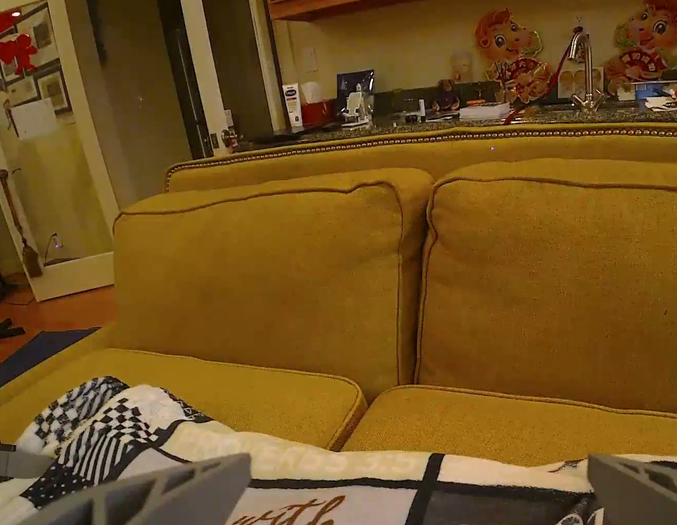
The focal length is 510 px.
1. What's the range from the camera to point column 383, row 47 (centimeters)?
The camera is 231.1 cm from point column 383, row 47.
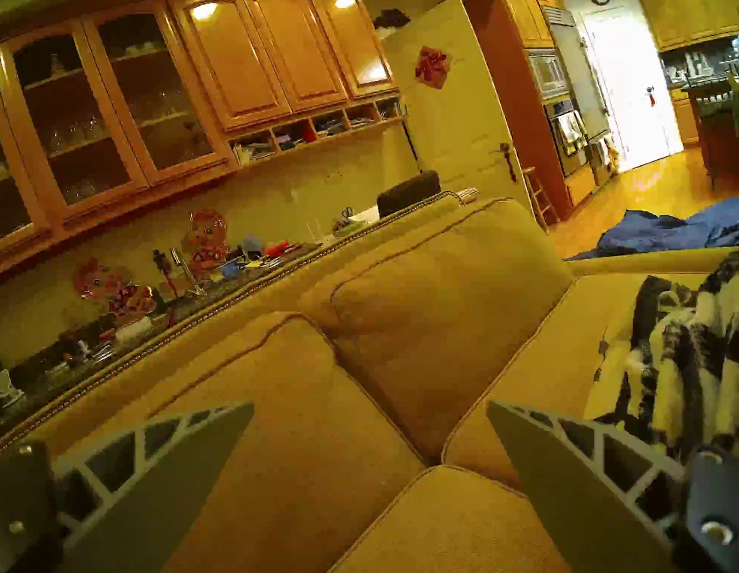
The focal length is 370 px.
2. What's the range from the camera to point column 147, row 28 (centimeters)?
The camera is 154.6 cm from point column 147, row 28.
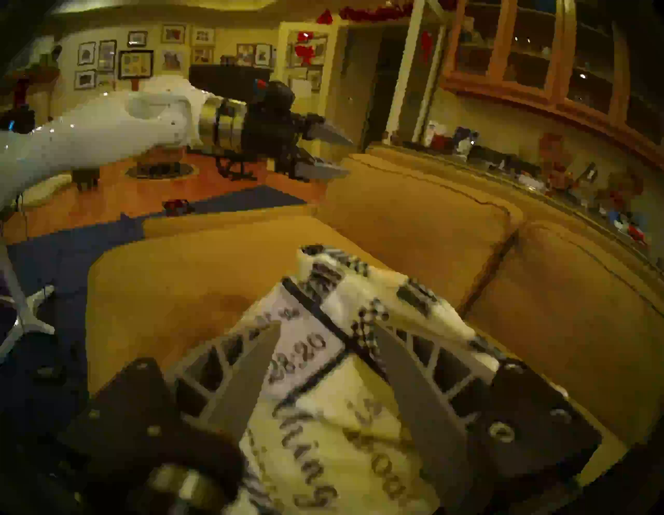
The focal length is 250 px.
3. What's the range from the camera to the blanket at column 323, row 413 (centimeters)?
The camera is 23.3 cm from the blanket at column 323, row 413.
